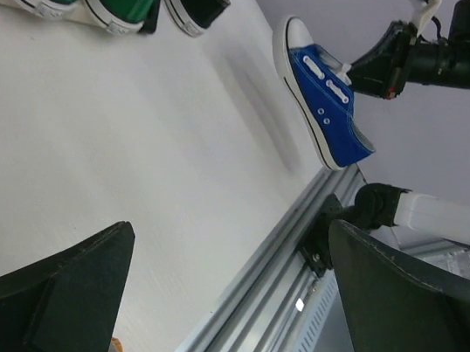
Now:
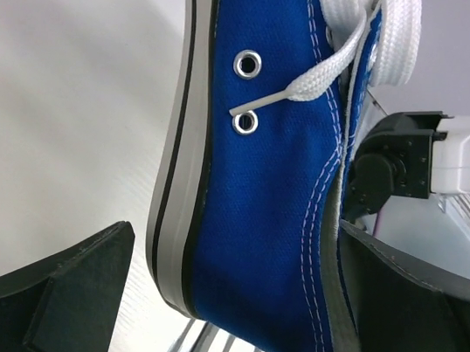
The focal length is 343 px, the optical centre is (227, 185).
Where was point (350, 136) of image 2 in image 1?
moved
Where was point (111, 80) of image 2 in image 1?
[228, 124]
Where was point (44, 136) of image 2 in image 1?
[199, 145]
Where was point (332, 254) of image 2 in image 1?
on the gripper
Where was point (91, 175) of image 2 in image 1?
[216, 172]
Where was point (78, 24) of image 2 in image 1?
[215, 90]
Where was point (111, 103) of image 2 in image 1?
[227, 137]
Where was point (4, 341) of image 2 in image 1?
on the gripper
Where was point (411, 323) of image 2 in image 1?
on the gripper
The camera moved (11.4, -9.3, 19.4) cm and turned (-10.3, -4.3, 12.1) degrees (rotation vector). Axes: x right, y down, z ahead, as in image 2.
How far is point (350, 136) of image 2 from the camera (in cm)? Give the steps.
Match in image 1: it moved, so can't triangulate
Depth: about 11.1 cm
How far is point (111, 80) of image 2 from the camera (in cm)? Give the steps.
Match in image 1: (228, 124)
Lens distortion: small
Without the rotation = (228, 124) rotated by (10.3, 4.3, -12.1) degrees = (234, 56)
Disparity in x = 234 - 111 = 123 px
Pixels from centre = 234 - 227 = 7 px
Depth = (focal length * move right - pixels from centre * move ahead) / disparity = (343 * 11.4 - 7 * 19.4) / 123 = (3910.2 - 135.8) / 123 = 3774.4 / 123 = 30.7 cm
